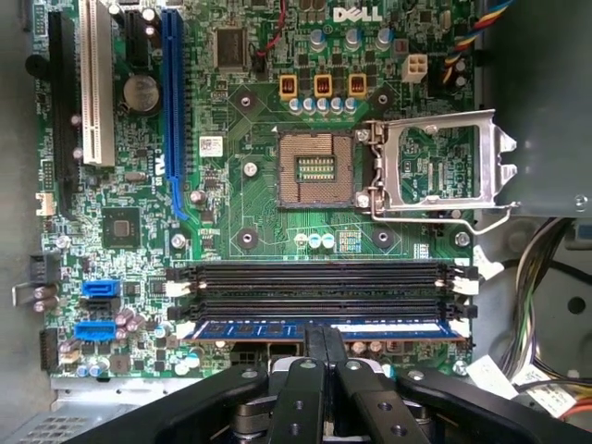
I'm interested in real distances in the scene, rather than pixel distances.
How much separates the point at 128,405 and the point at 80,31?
20.9 cm

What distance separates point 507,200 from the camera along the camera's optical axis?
0.592 ft

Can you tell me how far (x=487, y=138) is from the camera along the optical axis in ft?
0.580

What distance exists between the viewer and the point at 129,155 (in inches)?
8.10

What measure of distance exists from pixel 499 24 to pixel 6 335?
0.304 meters

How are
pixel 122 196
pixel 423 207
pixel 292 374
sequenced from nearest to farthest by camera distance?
1. pixel 292 374
2. pixel 423 207
3. pixel 122 196

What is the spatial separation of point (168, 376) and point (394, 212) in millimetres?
160

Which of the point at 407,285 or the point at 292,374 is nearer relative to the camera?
the point at 292,374

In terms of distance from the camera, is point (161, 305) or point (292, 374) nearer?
point (292, 374)

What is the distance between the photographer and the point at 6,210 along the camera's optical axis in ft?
0.622

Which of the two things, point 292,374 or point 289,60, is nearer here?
point 292,374

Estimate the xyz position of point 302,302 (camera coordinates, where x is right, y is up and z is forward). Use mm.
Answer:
(3, -42, 201)

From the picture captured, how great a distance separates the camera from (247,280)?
201mm

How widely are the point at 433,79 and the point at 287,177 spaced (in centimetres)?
9.6

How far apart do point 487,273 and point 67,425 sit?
24.5cm

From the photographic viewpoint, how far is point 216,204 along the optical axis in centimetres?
20.5

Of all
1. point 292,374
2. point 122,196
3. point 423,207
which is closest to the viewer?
point 292,374

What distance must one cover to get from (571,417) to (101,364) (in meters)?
0.260

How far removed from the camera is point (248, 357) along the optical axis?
0.661 ft

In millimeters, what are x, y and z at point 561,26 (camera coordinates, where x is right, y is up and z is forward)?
(105, 79, 143)

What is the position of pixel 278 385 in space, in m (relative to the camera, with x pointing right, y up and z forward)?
(-0.005, -0.049, 0.112)

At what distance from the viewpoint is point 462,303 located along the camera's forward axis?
190 mm

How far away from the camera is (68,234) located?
0.209 metres
